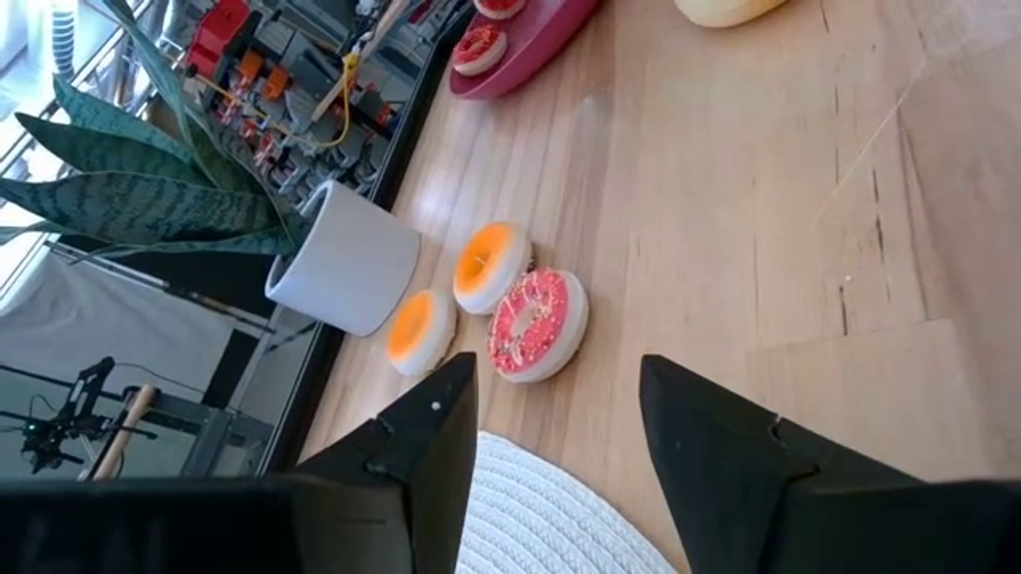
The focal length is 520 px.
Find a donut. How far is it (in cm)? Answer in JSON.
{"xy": [540, 319], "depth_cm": 19.8}
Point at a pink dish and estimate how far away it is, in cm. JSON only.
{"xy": [533, 42], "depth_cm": 32.6}
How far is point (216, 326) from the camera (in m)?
3.762
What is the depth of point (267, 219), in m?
0.334
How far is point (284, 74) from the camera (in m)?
2.546
